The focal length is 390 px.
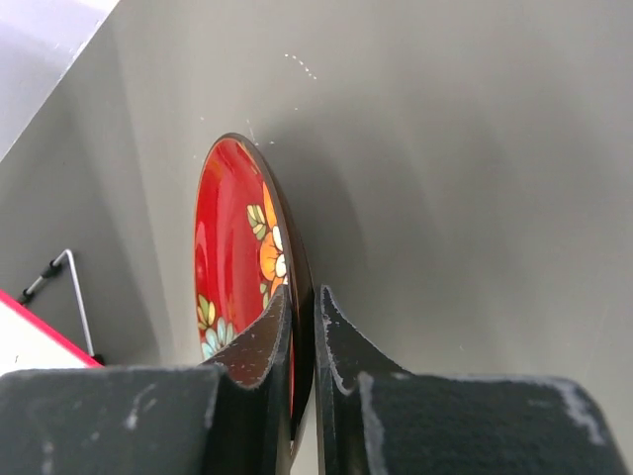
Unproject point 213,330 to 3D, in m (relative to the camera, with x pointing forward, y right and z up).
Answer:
(0.220, -0.059, -0.051)

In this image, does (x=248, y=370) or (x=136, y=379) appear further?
(x=248, y=370)

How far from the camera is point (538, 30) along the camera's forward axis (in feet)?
0.47

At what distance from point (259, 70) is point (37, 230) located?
0.34 meters

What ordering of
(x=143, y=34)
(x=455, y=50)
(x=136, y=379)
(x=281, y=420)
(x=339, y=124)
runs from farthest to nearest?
(x=143, y=34), (x=339, y=124), (x=455, y=50), (x=281, y=420), (x=136, y=379)

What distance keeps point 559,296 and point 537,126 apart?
6.3 centimetres

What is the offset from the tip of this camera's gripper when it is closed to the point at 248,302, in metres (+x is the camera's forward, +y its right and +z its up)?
(0.046, -0.030, -0.011)

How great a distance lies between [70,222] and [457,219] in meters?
0.36

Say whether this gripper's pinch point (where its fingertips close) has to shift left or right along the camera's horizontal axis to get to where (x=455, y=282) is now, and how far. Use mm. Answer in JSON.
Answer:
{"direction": "right", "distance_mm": 62}

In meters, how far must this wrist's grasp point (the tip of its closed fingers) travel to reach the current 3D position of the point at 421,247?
0.06

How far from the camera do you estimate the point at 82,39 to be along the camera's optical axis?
0.34m

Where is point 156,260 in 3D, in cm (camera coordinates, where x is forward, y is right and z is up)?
(28.7, -11.9, -1.5)

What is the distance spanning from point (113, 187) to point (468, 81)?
28.6cm

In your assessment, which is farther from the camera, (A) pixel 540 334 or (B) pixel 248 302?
(B) pixel 248 302

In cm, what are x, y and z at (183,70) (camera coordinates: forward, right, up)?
(26.8, -9.3, 11.8)

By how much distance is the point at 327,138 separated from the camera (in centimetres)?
19.8

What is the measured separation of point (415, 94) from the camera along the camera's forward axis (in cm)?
17.1

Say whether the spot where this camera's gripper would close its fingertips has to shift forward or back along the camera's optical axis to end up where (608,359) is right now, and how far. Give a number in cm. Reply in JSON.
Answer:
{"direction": "back", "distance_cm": 1.8}

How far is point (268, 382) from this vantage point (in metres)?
0.06

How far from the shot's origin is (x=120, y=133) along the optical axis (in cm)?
31.7

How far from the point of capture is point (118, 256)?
1.046 ft

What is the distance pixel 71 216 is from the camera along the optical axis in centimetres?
36.8

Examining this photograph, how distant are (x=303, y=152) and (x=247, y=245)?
5.8 cm

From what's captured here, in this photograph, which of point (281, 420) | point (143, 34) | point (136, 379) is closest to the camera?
point (136, 379)

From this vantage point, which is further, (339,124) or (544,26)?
(339,124)

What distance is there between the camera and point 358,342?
0.296 feet

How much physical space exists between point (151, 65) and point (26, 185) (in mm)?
255
